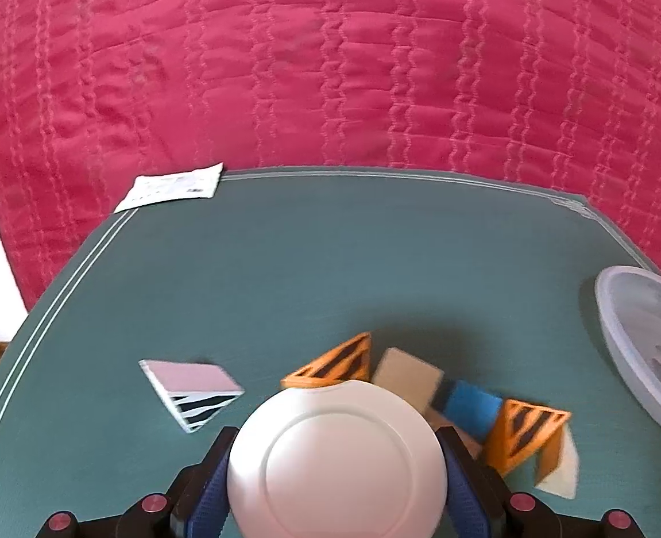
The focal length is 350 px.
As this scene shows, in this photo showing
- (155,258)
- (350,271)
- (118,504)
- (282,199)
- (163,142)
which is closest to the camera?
(118,504)

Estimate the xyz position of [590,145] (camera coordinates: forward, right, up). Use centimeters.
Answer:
(49.0, 45.9, 25.2)

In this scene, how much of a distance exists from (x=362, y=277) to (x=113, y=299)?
0.219 m

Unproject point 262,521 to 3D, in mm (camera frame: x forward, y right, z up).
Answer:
(78, -20, -68)

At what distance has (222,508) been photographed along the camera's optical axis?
0.080 meters

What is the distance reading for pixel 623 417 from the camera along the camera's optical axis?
171 mm

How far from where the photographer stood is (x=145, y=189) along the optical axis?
46.8 cm

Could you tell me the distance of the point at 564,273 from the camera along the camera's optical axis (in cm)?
31.5

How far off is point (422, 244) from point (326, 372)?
208mm

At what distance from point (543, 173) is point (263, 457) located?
63.0 centimetres

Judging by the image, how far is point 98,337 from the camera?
23.2cm

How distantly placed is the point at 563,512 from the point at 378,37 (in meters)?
0.561

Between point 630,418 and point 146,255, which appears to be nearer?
point 630,418

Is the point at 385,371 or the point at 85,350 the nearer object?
the point at 385,371

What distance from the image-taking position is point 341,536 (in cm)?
7.7

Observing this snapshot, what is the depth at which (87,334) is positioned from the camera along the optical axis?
9.24 inches

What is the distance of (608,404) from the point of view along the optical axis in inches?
7.11

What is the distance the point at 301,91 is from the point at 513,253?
36.4 centimetres

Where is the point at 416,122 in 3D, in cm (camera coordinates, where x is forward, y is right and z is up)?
(50.1, 12.7, 22.9)

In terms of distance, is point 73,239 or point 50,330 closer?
point 50,330

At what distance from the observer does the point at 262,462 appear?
0.090 metres

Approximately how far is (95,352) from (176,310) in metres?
0.074

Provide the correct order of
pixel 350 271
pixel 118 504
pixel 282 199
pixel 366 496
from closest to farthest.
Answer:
1. pixel 366 496
2. pixel 118 504
3. pixel 350 271
4. pixel 282 199
